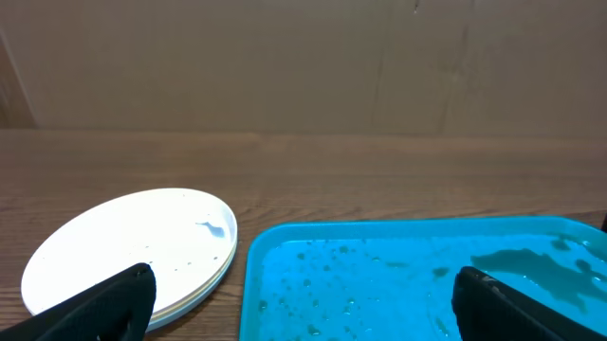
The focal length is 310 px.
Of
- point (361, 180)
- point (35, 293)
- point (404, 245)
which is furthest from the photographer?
point (361, 180)

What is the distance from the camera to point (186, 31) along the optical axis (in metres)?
0.53

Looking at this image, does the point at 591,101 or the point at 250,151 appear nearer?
the point at 250,151

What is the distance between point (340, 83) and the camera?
58.1 centimetres

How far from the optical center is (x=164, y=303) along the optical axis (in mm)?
261

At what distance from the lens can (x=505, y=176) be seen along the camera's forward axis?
19.56 inches

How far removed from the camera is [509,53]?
567mm

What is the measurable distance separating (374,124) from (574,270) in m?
0.39

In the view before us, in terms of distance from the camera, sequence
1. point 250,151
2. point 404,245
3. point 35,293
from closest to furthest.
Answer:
point 35,293
point 404,245
point 250,151

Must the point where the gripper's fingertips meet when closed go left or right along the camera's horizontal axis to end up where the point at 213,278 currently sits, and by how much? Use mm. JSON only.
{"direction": "left", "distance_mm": 79}

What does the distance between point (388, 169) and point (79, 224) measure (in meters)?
0.42

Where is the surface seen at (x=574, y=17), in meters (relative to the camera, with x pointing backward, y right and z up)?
(-0.543, 0.478, 0.274)

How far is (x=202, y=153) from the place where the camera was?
1.719ft

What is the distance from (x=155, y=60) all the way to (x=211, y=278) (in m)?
0.45

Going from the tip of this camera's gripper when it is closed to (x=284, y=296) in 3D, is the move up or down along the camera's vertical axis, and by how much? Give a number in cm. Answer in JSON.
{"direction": "down", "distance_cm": 8.1}

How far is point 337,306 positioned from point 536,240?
261 mm

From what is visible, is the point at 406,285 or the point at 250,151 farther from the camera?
the point at 250,151

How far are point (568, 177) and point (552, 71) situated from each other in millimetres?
224

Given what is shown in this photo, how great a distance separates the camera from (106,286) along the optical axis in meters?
0.07

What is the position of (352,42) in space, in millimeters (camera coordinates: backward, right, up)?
(-545, 83, 230)

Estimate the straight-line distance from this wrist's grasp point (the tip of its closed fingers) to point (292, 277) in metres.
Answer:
0.22

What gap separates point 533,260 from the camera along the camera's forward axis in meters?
0.33

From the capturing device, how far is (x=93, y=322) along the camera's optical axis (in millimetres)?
68

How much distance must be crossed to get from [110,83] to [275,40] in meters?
0.32

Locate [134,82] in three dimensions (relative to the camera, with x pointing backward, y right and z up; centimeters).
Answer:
(-56.2, -31.5, 16.3)

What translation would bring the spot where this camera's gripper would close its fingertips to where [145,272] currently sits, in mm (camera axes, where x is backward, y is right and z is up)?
(5, -46, 4)

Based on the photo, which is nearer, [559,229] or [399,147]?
[559,229]
